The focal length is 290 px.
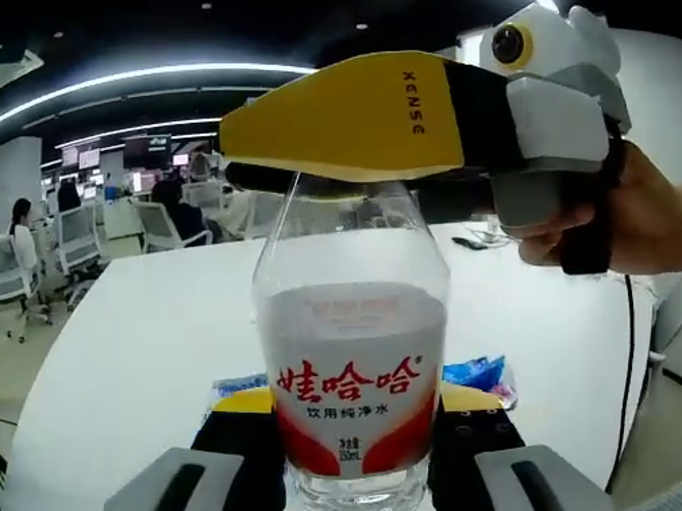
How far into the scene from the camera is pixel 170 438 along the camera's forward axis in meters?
0.24

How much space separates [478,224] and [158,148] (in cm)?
325.0

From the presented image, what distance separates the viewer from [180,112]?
184.10 inches

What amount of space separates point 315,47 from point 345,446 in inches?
174.47

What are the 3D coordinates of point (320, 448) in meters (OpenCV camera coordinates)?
(-0.006, 0.055, 0.068)

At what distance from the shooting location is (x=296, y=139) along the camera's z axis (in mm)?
63

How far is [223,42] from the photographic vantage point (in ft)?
9.01

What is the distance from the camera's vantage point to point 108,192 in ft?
12.30

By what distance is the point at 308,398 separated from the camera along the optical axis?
6.6 centimetres

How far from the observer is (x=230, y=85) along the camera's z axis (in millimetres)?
4324

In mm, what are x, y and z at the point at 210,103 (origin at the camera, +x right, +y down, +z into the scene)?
(-2619, -3060, 4686)

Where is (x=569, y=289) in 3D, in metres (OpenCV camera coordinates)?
(0.692, 0.095, 0.660)

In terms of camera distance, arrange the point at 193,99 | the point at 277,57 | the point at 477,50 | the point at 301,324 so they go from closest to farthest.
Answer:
1. the point at 301,324
2. the point at 477,50
3. the point at 277,57
4. the point at 193,99

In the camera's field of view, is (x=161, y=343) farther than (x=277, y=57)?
No

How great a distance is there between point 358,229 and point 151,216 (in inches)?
87.02

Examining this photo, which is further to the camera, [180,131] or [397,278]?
[180,131]

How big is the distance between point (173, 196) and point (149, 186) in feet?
4.89

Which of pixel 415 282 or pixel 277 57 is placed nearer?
pixel 415 282

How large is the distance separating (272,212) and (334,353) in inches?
88.52

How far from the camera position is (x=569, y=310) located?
1.759ft

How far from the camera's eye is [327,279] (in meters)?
0.06

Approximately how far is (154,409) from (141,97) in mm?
5593

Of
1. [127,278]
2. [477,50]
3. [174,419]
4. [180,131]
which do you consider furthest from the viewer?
[180,131]
